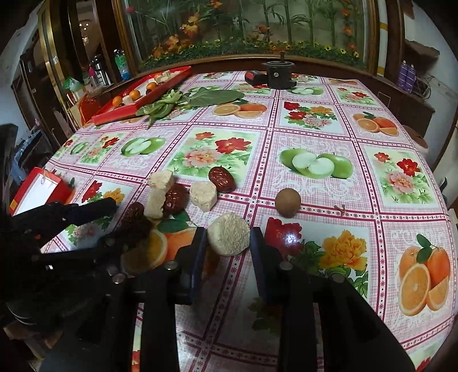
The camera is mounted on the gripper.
**Which is the far one, the date near <220, 176> or the brown round fruit near <288, 198>?**
The date.

**For a 1 inch opening, is the date near <220, 176> narrow enough?**
Yes

**Determine whether the brown round fruit near <288, 198> is wider than 2 inches.**
No

**Between the red tray near <107, 114> and the date near <220, 176>, how far is it? (in inches)**
Approximately 13.0 inches.

